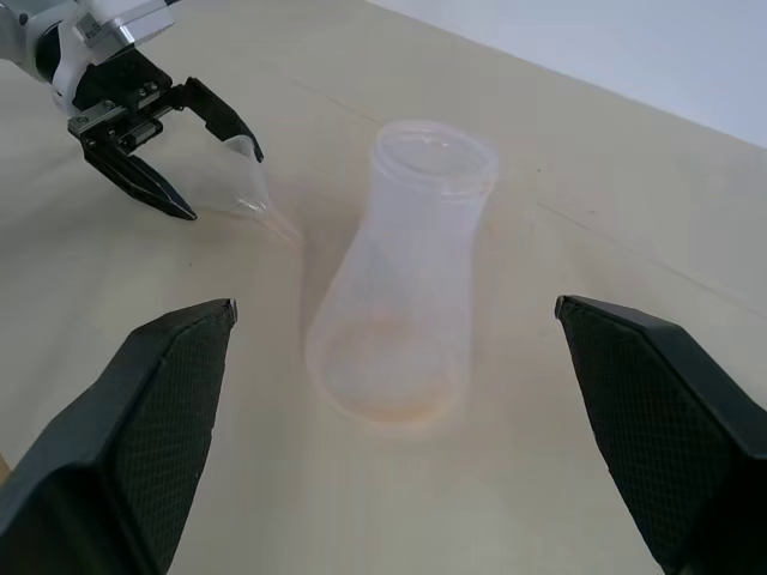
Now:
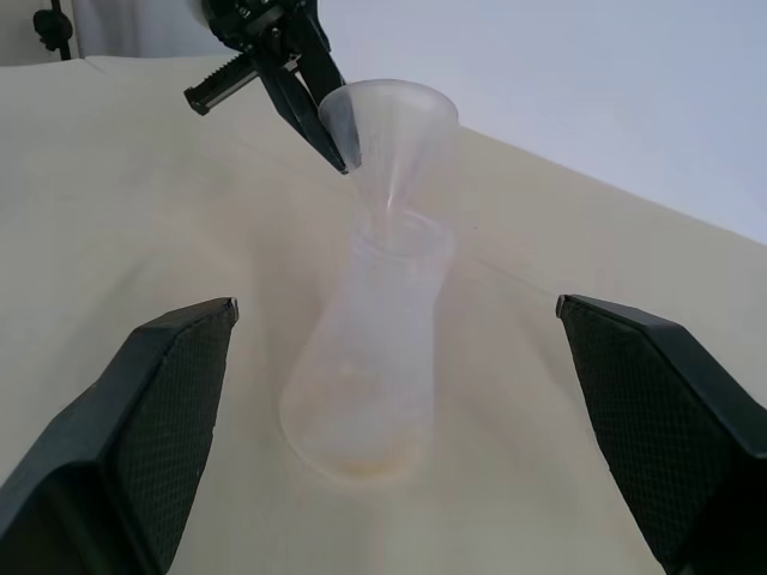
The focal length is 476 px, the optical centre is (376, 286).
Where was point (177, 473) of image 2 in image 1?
on the gripper
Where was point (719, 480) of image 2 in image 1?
on the gripper
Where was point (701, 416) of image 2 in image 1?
on the gripper
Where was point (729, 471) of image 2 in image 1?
on the gripper
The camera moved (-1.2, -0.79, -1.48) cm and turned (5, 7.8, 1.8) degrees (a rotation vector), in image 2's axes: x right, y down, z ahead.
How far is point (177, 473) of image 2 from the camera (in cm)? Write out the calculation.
Match in image 1: it moves with the camera, so can't triangulate
Depth by eye: about 7.0 cm
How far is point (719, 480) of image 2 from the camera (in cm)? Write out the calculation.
Match in image 1: it moves with the camera, so can't triangulate
Depth by eye: about 5.8 cm
